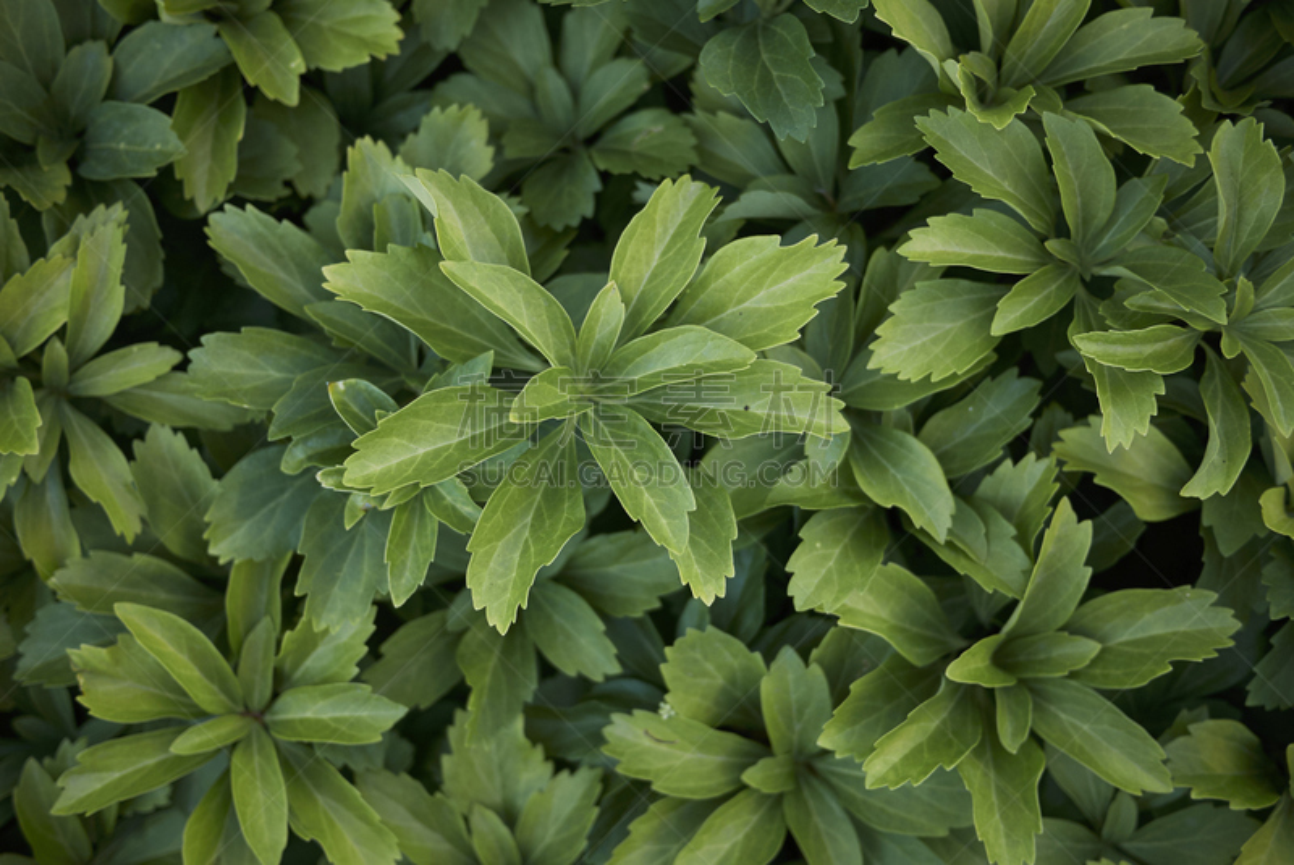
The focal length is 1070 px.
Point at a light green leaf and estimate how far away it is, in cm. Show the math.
Position in the image: (524, 527)
Endpoints: (486, 615), (570, 429)
Apparent size = sqrt((570 - 486)^2 + (615 - 429)^2) = 204 px
True size ≈ 5.0 cm
Depth = focal length * true size / apparent size = 1070 * 5.0 / 204 = 26.2 cm
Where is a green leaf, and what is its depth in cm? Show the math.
Position in the image: (426, 304)
Endpoints: (330, 265), (541, 367)
Apparent size = sqrt((541 - 330)^2 + (367 - 265)^2) = 234 px
True size ≈ 6.1 cm
Depth = focal length * true size / apparent size = 1070 * 6.1 / 234 = 27.9 cm
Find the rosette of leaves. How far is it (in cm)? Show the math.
Position in the image: (594, 375)
Endpoints: (356, 443), (837, 288)
Apparent size = sqrt((837 - 356)^2 + (443 - 288)^2) = 505 px
True size ≈ 12.5 cm
Depth = focal length * true size / apparent size = 1070 * 12.5 / 505 = 26.5 cm
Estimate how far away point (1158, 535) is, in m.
0.353
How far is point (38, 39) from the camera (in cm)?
34.4
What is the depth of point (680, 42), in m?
0.356
